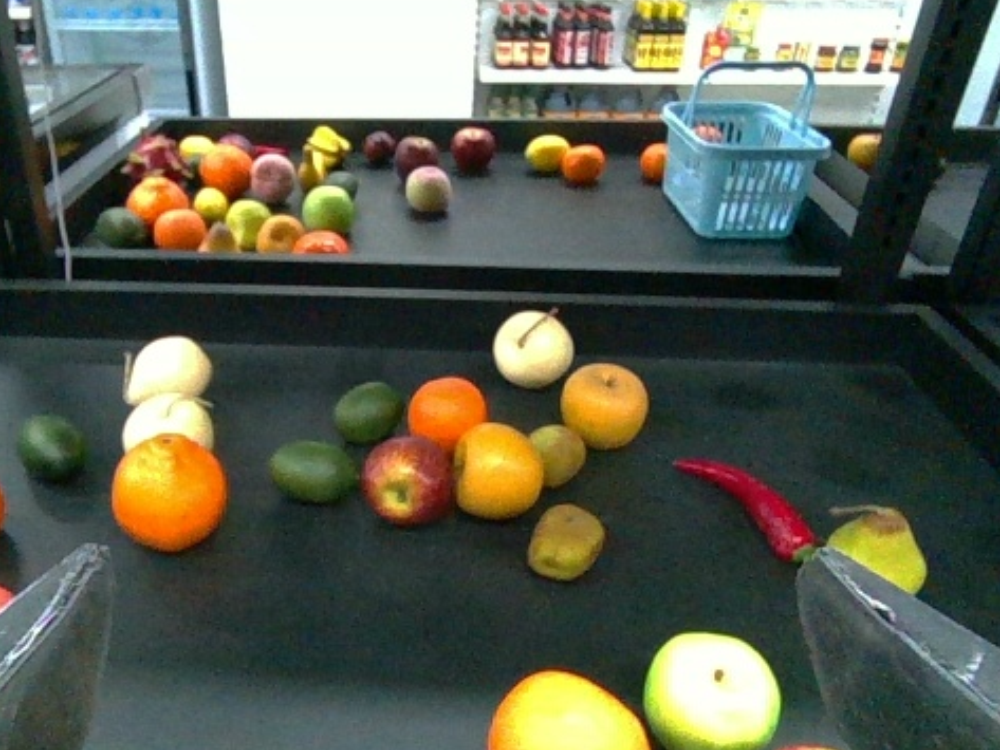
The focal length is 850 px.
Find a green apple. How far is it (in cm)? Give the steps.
Position in the image: (713, 696)
Edge pixels: (643, 701), (781, 701)
Size in the image = 781 - 643 = 138 px
True size ≈ 8.5 cm
Distance from the camera = focal length · true size / size in the image = 850 · 8.5 / 138 = 52.4 cm
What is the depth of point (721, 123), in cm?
151.2
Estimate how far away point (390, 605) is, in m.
0.673
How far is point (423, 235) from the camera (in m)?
1.394
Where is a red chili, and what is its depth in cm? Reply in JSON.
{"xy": [779, 520], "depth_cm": 71.9}
